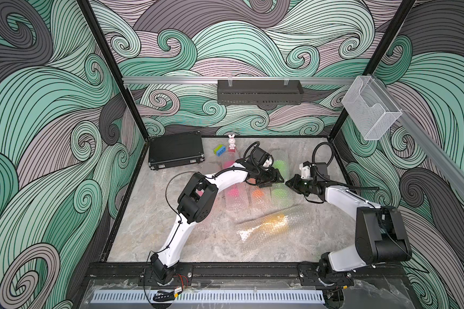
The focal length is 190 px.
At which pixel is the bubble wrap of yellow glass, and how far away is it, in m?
(293, 226), 0.802 m
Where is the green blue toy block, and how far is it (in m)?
(219, 150), 1.148 m
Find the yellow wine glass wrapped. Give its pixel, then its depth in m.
(276, 222), 0.795 m
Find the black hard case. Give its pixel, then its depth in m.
(187, 146), 1.219 m
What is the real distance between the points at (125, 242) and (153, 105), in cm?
71.0
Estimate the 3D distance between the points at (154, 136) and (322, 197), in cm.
104.8
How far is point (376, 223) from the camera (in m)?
0.453
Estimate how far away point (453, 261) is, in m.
0.602
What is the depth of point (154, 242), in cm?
83.0
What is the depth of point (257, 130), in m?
1.251
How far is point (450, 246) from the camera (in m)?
0.608
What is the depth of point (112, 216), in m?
0.928
